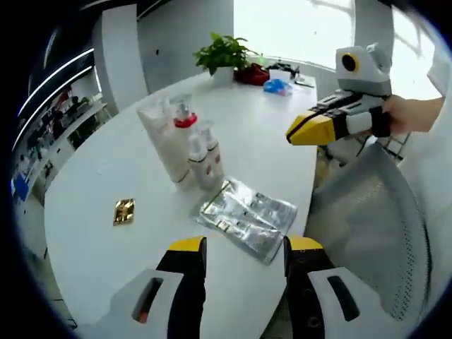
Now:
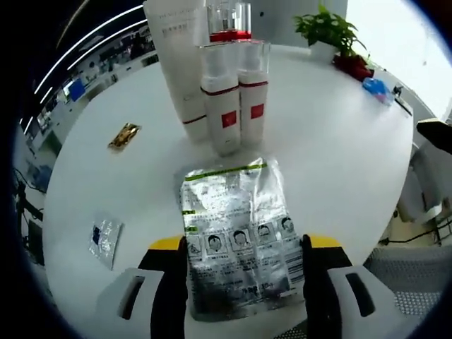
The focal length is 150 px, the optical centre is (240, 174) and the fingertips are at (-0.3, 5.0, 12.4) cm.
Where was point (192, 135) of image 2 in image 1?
[182, 187]
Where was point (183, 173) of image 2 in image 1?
[197, 210]
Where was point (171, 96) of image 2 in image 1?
[166, 169]
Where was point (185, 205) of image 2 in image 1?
[214, 222]
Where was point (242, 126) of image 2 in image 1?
[213, 170]
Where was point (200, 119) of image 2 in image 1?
[185, 176]
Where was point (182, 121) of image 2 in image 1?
[176, 182]
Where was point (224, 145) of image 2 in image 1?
[210, 184]
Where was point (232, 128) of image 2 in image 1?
[210, 173]
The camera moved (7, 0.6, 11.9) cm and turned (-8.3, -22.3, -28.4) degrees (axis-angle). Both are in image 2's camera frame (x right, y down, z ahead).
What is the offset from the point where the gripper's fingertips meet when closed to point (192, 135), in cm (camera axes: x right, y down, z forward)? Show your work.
Same point in image 1: (182, 187)
Lens distortion: small
Corrected for the turn = (182, 187) rotated by (8.3, 22.3, 28.4) degrees = (247, 152)
Shift in x = 247 - 192 = 55 px
Pixels from centre = 247 - 240 = 7 px
Depth = (focal length * move right - pixels from centre * move ahead) / shift = (150 * 7 - 7 * 11.9) / 55 = (1050 - 83.3) / 55 = 966.7 / 55 = 17.6 cm
Right of the camera: about -6.0 cm
Down from the camera: about -4.9 cm
From the fingertips = (right, down, depth) - fingertips = (-6.0, -4.9, 17.6) - (-0.3, 5.0, 12.4) = (-5.7, -9.9, 5.2) cm
Between the fingers? no
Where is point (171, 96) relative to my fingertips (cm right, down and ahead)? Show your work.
Same point in image 1: (166, 169)
Lens distortion: too large to triangulate
Estimated depth: about 13.4 cm
Right of the camera: about -7.5 cm
Down from the camera: about -8.4 cm
From the fingertips = (right, down, depth) - fingertips = (-7.5, -8.4, 13.4) - (-0.3, 5.0, 12.4) = (-7.2, -13.4, 1.0) cm
Between the fingers? no
